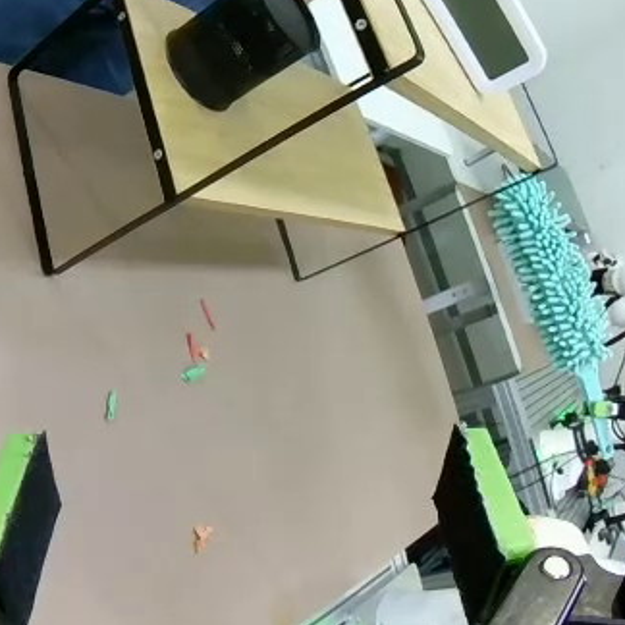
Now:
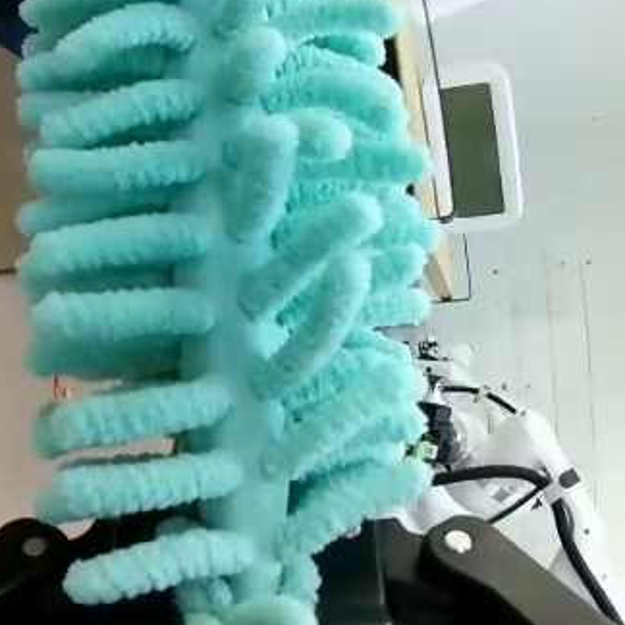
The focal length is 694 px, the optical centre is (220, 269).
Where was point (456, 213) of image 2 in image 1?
[488, 75]
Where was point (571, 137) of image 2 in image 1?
out of view
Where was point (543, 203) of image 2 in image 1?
out of view
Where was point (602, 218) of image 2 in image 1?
out of view
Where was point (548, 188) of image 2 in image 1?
out of view
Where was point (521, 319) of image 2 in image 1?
out of view
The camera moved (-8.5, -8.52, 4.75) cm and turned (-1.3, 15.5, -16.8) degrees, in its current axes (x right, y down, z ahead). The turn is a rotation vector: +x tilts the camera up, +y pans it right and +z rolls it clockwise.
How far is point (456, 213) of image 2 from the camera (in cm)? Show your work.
Same point in image 1: (488, 75)
Lens distortion: too large to triangulate
Estimated depth ≈ 60.9 cm
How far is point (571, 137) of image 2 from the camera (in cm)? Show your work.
Same point in image 1: out of view, so can't triangulate
Estimated depth ≈ 388.2 cm
